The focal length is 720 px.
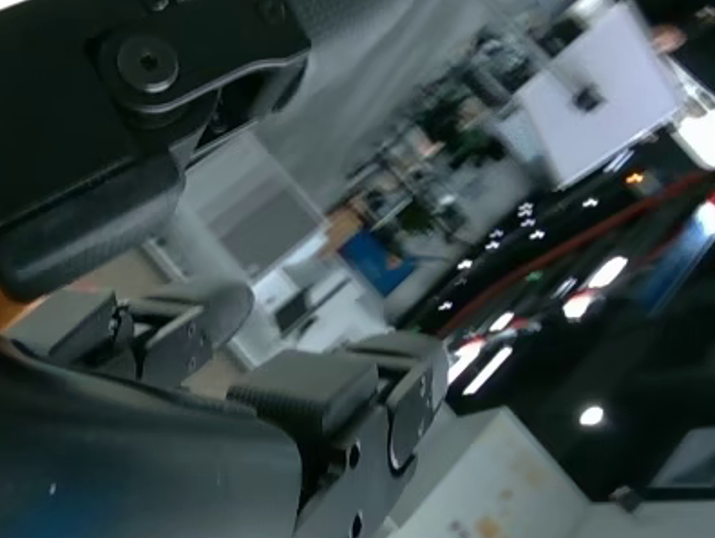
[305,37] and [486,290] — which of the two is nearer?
[305,37]

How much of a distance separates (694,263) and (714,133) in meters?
2.913

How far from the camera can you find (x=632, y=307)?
483.4cm

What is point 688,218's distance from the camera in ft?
15.671

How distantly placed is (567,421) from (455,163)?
6.506 feet

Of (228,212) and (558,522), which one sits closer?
(228,212)

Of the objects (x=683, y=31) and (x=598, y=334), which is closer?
(x=683, y=31)

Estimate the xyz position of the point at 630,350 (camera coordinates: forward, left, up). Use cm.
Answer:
(454.5, -167.6, -49.8)

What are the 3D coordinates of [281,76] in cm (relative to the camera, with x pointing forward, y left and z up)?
(9.4, 1.0, 2.6)

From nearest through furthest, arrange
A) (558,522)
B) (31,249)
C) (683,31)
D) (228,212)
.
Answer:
1. (31,249)
2. (683,31)
3. (228,212)
4. (558,522)

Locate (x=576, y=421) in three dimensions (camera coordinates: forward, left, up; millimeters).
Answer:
(4380, -1295, -901)

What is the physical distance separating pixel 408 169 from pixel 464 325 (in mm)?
1230

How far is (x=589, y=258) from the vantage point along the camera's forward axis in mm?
5091

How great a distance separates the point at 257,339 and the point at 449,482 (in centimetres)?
114.8

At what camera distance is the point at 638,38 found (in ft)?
5.436

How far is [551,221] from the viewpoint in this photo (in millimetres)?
5301

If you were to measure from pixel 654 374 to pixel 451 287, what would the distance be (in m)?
1.706

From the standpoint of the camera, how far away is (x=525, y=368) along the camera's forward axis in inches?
203.05

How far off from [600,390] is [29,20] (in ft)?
15.362

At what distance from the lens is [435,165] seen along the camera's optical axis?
5319mm

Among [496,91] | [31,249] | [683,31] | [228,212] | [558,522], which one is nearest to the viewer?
[31,249]

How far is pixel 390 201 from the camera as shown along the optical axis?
5.398m

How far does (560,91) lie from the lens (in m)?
1.766
